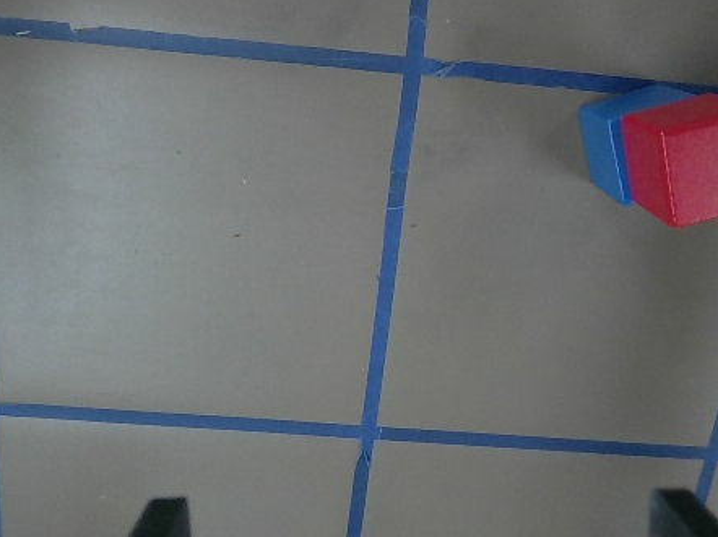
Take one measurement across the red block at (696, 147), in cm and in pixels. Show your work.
Physical span ≈ 6.0 cm
Opposite edges: (687, 99), (711, 217)
Apparent span = sqrt((711 - 687)^2 + (217 - 99)^2) = 120 px
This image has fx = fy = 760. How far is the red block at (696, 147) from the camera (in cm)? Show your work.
Distance = focal length * physical span / apparent span = 760 * 6.0 / 120 = 38.0 cm
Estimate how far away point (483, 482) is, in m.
0.51
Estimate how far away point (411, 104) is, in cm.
43.3
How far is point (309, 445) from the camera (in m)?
0.50
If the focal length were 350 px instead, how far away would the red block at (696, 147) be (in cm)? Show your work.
Distance = focal length * physical span / apparent span = 350 * 6.0 / 120 = 17.5 cm
